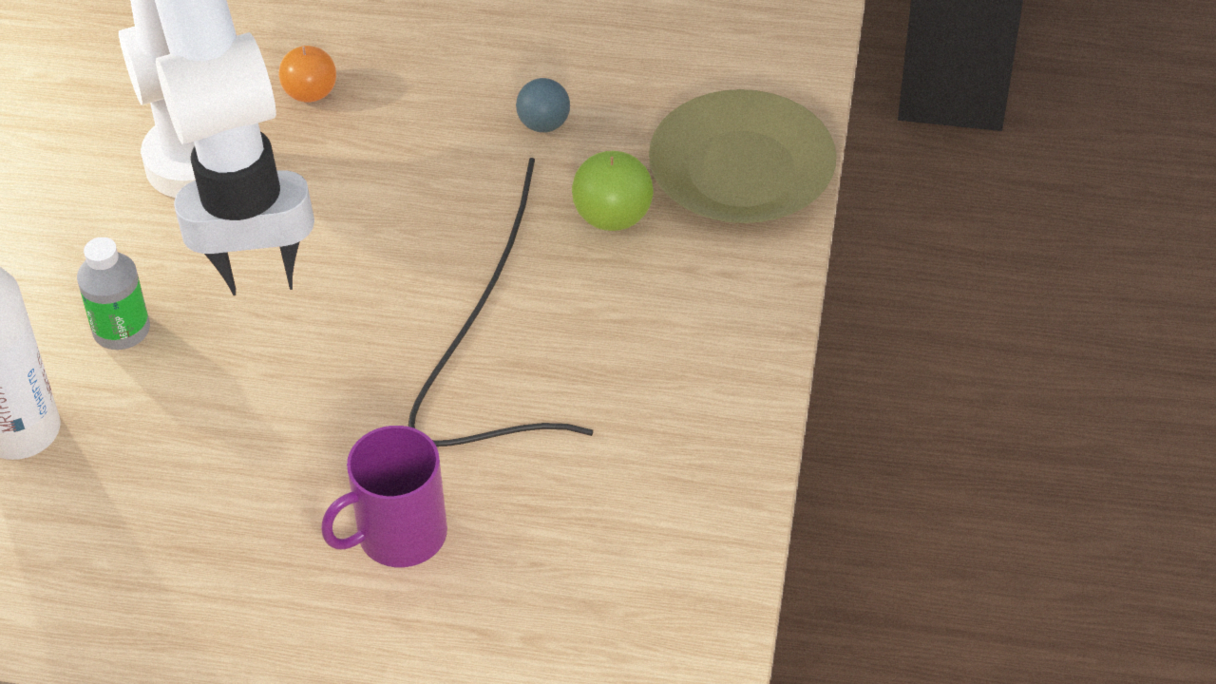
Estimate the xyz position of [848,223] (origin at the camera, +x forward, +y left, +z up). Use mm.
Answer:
(3229, -332, 163)

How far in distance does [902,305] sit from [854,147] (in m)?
0.300

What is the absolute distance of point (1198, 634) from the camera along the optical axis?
109.90 inches

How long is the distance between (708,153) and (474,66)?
0.932ft

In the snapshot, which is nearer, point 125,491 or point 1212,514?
point 125,491

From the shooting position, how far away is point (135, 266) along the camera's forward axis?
2.240 metres

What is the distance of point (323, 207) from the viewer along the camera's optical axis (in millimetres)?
2397

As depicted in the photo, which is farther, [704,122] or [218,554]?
[704,122]

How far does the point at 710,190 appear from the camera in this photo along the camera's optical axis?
239.9 centimetres

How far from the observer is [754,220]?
234.3cm

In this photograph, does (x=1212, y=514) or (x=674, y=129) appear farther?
(x=1212, y=514)

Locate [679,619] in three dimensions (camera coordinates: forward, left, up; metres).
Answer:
(2.068, -0.063, -0.245)

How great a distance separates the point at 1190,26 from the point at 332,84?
154.0 centimetres

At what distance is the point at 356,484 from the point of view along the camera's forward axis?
6.688 feet

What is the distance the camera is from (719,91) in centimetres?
246.3

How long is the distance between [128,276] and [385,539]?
380 mm

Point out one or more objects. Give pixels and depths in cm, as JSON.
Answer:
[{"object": "mug", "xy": [392, 518], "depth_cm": 205.0}]

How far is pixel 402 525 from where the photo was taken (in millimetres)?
2060
